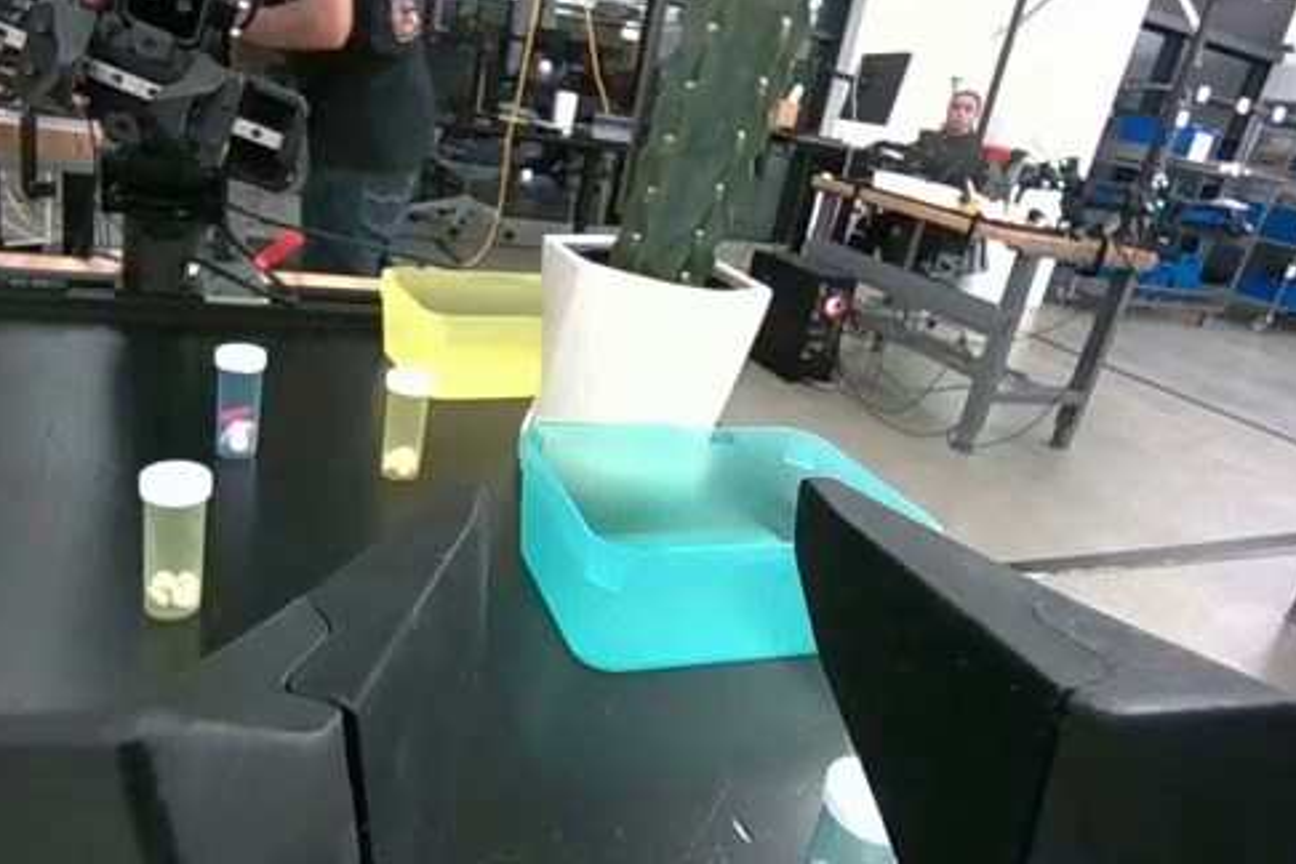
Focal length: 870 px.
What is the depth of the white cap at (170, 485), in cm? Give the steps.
Real span: about 2.6 cm
Edge pixels: (140, 485), (212, 485)
Span in pixels = 212 - 140 = 72 px
Depth = focal length * real span / span in pixels = 870 * 2.6 / 72 = 31.4 cm
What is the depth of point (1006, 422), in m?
3.427
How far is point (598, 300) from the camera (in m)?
0.484
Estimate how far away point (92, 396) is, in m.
0.525
